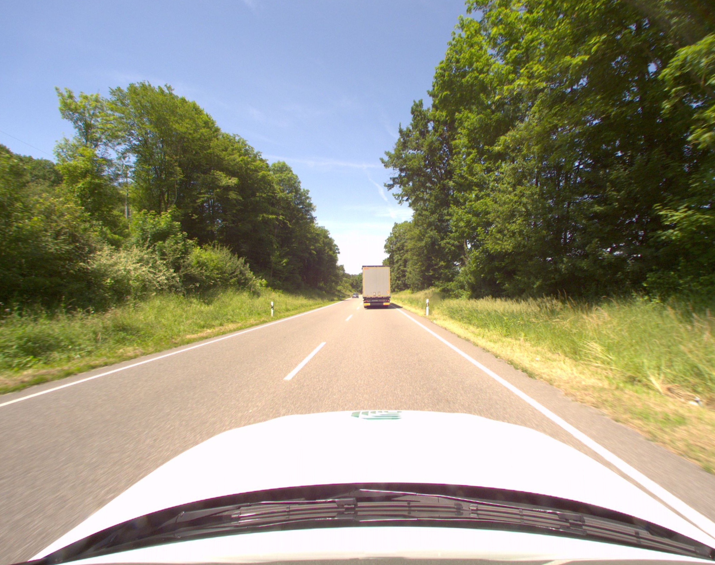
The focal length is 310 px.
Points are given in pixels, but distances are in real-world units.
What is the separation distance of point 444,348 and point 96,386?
729 centimetres

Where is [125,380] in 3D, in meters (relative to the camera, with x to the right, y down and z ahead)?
(-4.29, 1.80, 6.01)

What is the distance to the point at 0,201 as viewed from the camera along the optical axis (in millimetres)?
10523

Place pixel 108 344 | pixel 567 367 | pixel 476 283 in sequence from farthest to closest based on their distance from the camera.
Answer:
pixel 476 283 → pixel 108 344 → pixel 567 367

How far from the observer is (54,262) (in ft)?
40.9

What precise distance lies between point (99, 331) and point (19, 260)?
402 centimetres

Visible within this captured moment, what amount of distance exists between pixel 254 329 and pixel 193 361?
659cm

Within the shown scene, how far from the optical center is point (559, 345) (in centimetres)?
794

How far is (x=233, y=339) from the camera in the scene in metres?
10.9

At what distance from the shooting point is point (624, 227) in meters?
10.3

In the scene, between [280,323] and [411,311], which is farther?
[411,311]

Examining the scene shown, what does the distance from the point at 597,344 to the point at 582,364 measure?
1.78 feet

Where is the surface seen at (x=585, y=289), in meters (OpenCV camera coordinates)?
(10.16, 0.32, 13.49)

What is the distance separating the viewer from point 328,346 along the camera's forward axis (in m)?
9.00

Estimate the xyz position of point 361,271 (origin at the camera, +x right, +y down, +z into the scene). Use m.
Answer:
(0.42, -0.88, 27.92)

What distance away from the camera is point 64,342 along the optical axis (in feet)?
30.2

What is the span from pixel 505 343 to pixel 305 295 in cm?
4522

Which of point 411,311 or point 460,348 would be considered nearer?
point 460,348

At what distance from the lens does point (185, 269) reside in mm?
20547

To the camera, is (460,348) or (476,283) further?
(476,283)

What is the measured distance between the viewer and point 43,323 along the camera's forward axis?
9.08 m

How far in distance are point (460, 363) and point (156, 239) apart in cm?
2118

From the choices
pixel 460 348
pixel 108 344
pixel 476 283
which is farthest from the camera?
pixel 476 283
